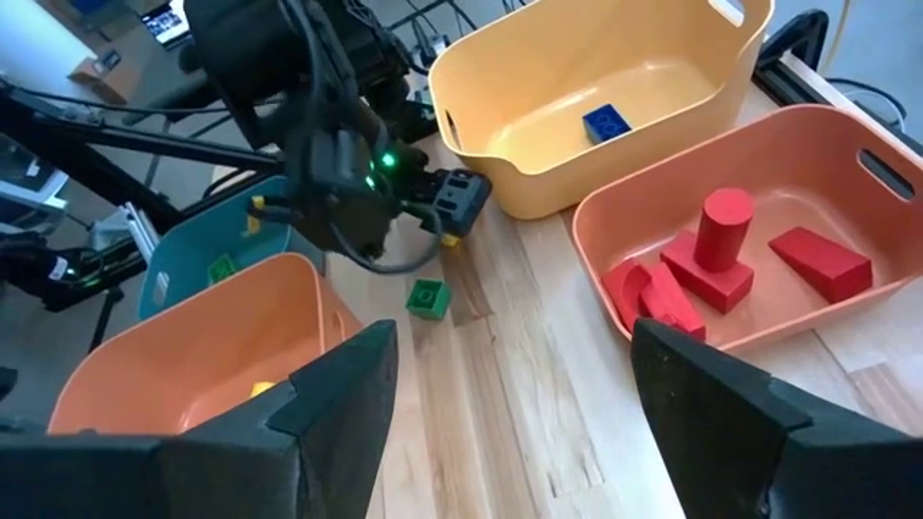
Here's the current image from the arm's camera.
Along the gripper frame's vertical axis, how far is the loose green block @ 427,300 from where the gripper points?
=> Move the gripper 0.134 m down.
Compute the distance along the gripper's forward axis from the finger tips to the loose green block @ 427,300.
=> Approximately 0.306 m.
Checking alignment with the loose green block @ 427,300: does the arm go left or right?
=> It's left for the loose green block @ 427,300.
